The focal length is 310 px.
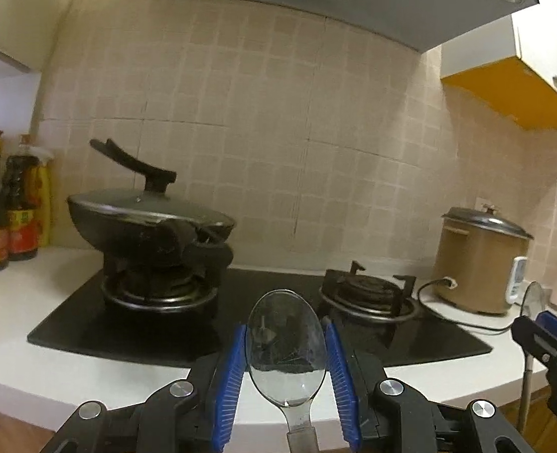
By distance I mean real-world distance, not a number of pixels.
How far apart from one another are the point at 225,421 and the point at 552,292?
1.26 m

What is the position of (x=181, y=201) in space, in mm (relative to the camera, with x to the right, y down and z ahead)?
(-166, -44, 514)

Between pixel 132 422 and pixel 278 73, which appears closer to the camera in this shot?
pixel 132 422

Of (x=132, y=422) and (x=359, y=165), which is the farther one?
(x=359, y=165)

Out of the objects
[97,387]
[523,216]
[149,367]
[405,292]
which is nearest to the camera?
[97,387]

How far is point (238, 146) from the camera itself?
0.80 m

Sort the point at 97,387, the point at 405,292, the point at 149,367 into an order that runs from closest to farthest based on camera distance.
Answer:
the point at 97,387
the point at 149,367
the point at 405,292

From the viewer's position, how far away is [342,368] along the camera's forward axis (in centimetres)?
8.5

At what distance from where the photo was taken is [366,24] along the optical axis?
78.7cm

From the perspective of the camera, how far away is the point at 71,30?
637 millimetres

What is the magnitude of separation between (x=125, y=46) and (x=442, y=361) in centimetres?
104.1

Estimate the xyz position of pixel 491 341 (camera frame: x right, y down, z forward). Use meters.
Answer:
(0.421, 0.218, 0.474)

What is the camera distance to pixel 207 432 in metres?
0.06

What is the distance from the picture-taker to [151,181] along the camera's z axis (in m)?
0.50

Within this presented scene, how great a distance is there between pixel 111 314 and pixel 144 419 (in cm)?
41.4

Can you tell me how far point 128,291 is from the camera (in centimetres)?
47.6

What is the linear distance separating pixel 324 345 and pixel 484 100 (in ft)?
4.03

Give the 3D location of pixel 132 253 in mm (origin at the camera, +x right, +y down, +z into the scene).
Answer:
(-219, 37, 424)

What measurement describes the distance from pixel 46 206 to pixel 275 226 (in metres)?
0.66

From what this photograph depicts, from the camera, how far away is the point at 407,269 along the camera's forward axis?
3.061 feet

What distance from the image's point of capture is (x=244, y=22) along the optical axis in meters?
0.75

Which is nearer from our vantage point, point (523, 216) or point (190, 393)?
point (190, 393)

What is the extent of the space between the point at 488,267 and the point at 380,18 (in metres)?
0.76
